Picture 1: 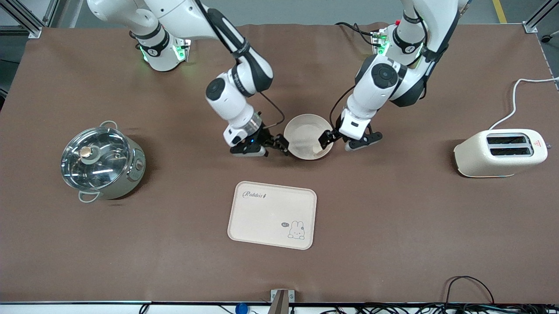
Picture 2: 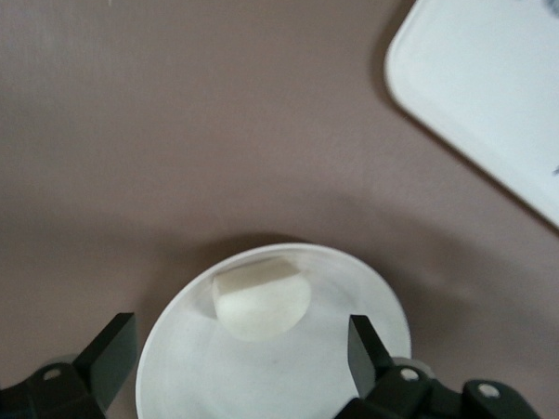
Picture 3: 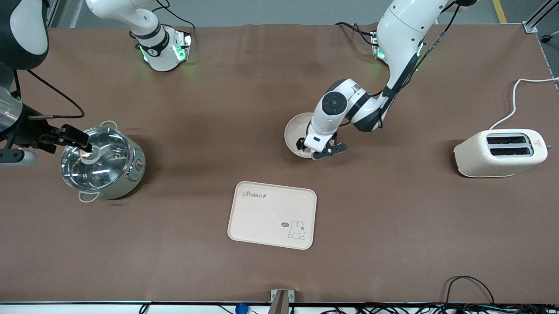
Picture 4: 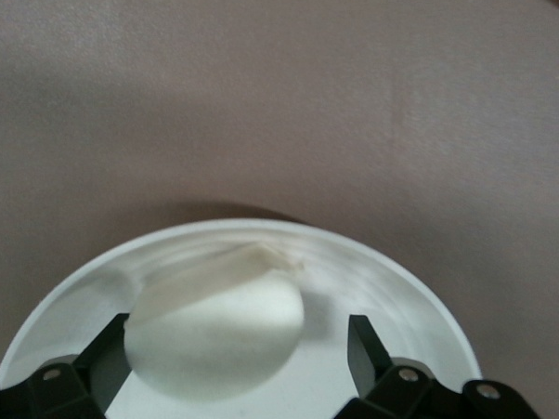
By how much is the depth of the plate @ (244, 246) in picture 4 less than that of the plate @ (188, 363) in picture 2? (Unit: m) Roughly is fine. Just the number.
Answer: 0.11
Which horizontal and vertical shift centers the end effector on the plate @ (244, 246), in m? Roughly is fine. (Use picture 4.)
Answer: right: 0.00; up: 0.04
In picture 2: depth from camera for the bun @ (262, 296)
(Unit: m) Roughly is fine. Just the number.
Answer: 0.26
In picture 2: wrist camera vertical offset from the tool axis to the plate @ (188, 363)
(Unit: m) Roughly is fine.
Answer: down: 0.06
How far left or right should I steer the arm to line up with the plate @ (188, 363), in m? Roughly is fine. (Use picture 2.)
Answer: left: 0.04
